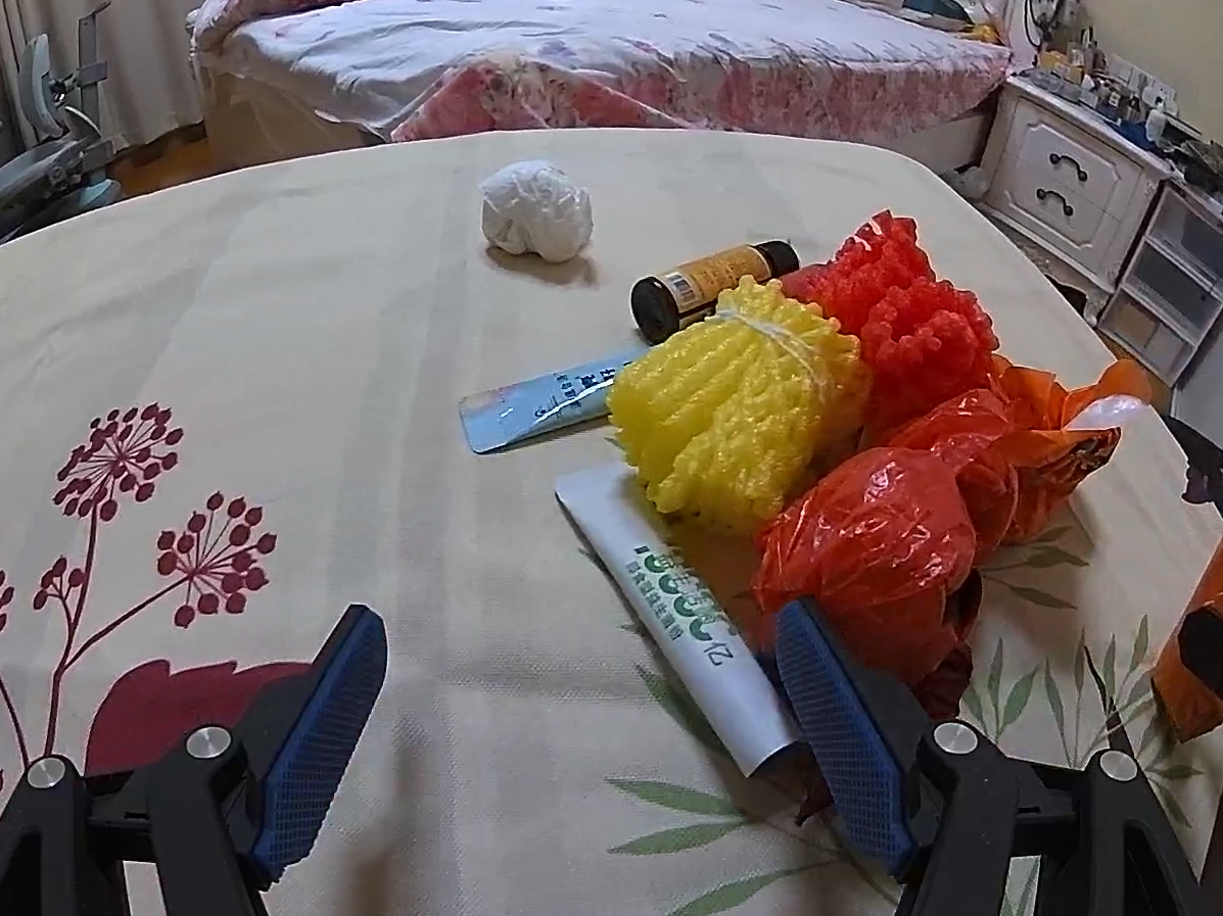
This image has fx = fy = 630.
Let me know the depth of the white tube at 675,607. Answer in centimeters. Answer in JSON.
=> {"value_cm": 13.5}
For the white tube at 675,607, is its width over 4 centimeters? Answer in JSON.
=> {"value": false}
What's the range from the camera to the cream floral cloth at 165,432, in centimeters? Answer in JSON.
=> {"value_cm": 18.4}
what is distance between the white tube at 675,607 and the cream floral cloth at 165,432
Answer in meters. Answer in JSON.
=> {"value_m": 0.178}
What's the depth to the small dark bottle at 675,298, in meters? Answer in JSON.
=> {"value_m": 0.202}
